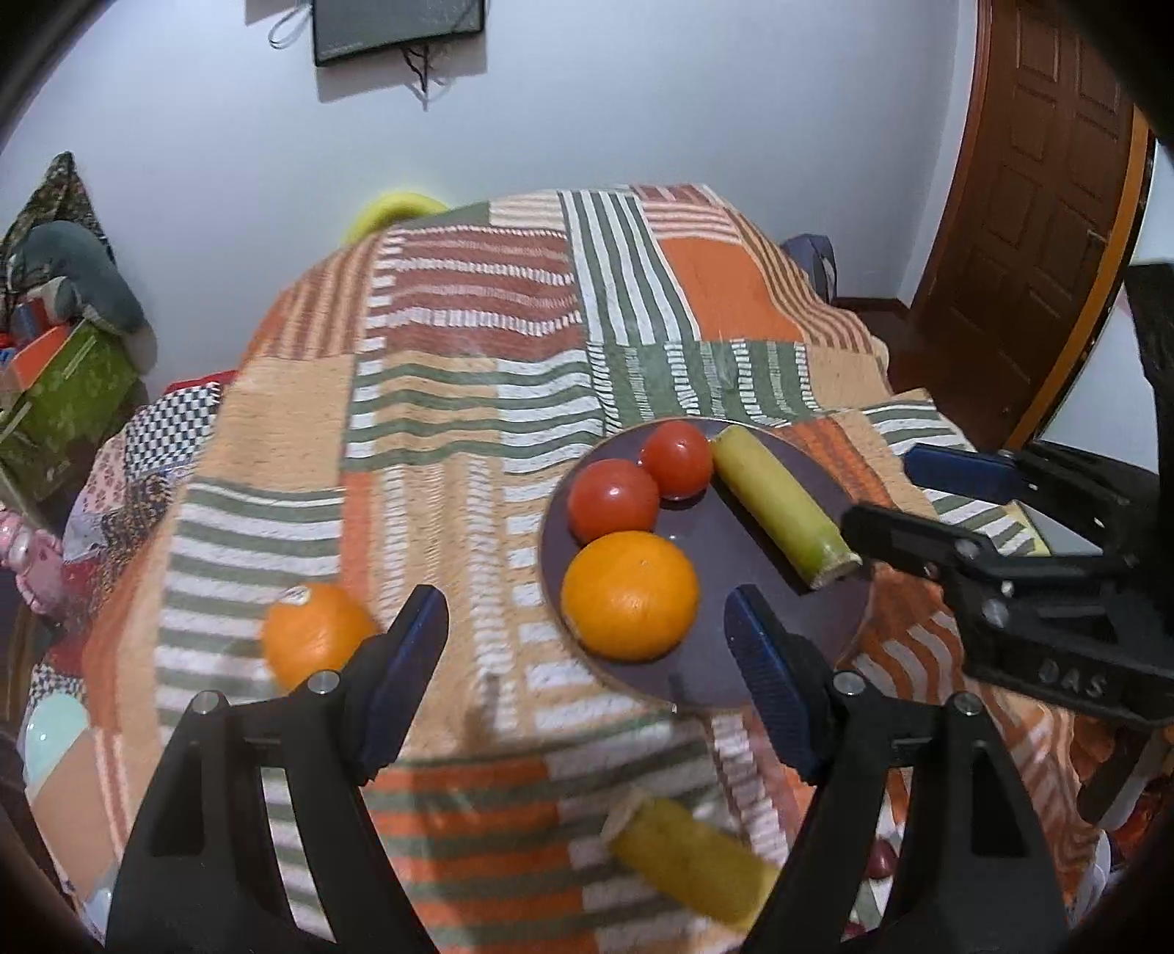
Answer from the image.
Toward the orange @ (629, 597), the patchwork striped cloth @ (405, 415) must move in the image in this vertical direction: down.
The displacement taking the orange @ (629, 597) to the dark purple plate @ (727, 548), expressed in the camera's left/right, up/down and forward/back, is 6.4 cm right, 1.0 cm up and 6.5 cm forward.
Moving the patchwork striped cloth @ (405, 415) over to the dark purple plate @ (727, 548) requires a horizontal shift in the frame to the right.
toward the patchwork striped cloth @ (405, 415), the camera-relative depth direction for the orange @ (629, 597): farther
